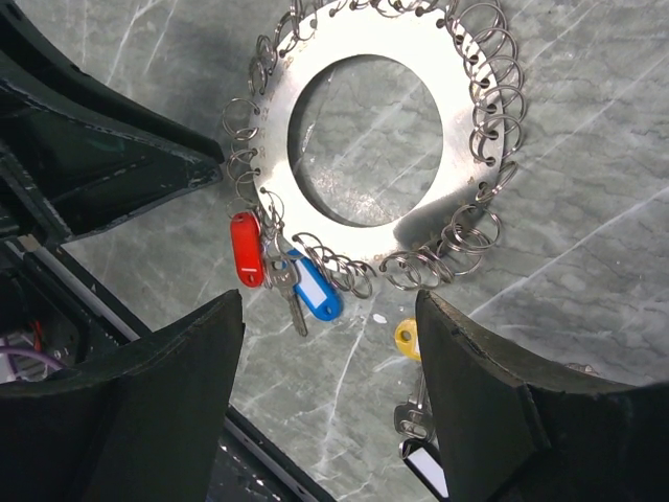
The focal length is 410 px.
- Which side of the yellow-tagged key seen at (405, 334) is the red-tagged key seen at (245, 229) on, right or left?
- left
- If the yellow-tagged key seen at (405, 334) tows the red-tagged key seen at (245, 229) behind it, which way is the pair heading in the image, left or right?
- right
